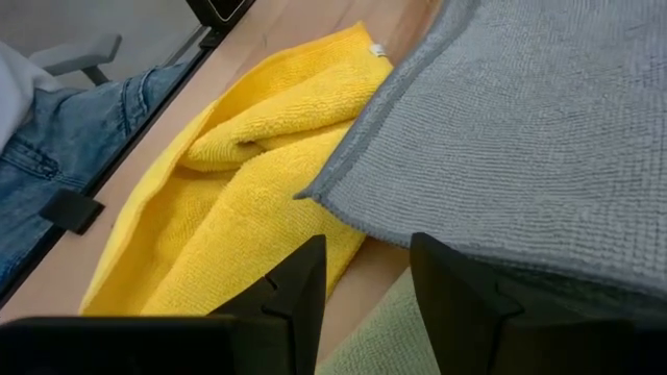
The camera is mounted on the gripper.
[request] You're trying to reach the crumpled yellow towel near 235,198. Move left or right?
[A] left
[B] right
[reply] [A] left
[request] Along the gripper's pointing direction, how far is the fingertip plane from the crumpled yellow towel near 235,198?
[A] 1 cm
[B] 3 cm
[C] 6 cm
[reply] [C] 6 cm
